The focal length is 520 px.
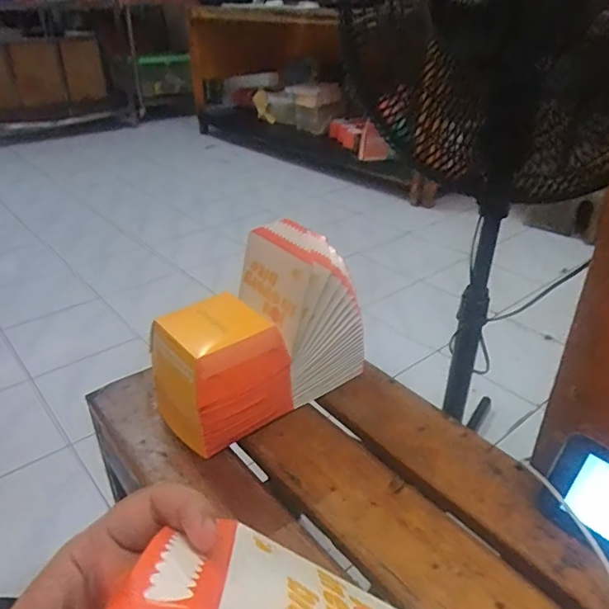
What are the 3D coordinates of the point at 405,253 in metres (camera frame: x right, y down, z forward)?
(0.359, -0.180, 1.837)

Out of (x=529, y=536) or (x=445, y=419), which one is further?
(x=445, y=419)

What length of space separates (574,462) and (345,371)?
24.9 cm

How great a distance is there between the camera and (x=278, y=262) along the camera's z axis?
0.52m

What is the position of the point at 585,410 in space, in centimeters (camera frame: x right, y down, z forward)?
(23.9, 9.0, 44.1)

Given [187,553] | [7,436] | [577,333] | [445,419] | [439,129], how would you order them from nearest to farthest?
[187,553] → [577,333] → [445,419] → [7,436] → [439,129]

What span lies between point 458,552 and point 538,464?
123mm

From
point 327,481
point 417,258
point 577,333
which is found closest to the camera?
point 577,333

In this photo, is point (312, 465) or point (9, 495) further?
point (9, 495)

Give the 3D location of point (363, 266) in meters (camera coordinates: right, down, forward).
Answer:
(0.207, -0.131, 1.810)

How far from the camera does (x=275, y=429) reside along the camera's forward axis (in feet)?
1.78

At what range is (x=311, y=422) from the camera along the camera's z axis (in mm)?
551

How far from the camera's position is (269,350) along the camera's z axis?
19.71 inches

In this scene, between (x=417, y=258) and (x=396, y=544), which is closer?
(x=396, y=544)

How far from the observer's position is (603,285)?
39.7cm

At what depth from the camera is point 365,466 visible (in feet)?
1.66

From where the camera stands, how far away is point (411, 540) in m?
0.43

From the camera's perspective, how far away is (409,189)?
241.1cm

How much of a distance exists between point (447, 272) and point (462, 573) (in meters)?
1.42

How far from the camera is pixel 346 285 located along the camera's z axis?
54.0 centimetres

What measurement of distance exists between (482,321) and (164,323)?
1.648 feet

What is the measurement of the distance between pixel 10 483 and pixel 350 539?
879mm

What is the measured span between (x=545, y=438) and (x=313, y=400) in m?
0.24
